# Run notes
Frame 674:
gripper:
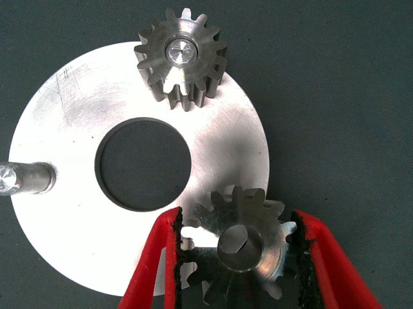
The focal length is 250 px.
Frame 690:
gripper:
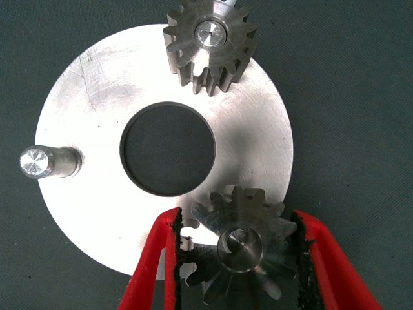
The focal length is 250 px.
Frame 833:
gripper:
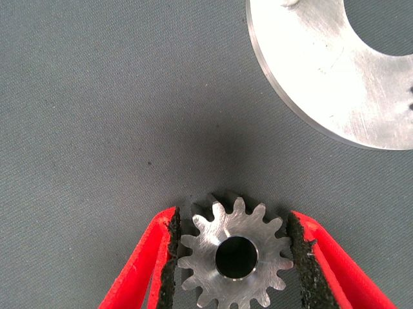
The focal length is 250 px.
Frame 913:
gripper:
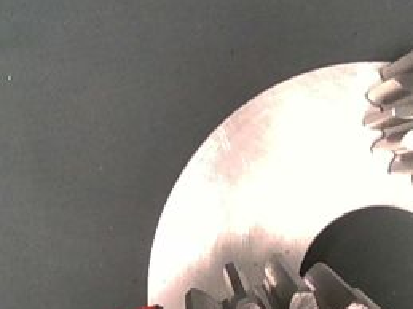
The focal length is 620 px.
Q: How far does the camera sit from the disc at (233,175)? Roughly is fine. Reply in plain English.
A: The disc at (233,175) appears at a camera distance of 177 mm.
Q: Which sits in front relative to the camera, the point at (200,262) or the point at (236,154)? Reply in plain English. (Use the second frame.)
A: When the point at (200,262) and the point at (236,154) are compared by distance to the camera, the closer is the point at (200,262).
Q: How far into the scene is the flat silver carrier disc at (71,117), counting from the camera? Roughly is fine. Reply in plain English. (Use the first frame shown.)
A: The camera depth at the flat silver carrier disc at (71,117) is 130 mm.
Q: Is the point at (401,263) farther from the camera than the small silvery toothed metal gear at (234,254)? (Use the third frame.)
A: yes
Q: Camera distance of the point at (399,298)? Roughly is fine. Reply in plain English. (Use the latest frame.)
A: The range from the camera to the point at (399,298) is 181 mm.
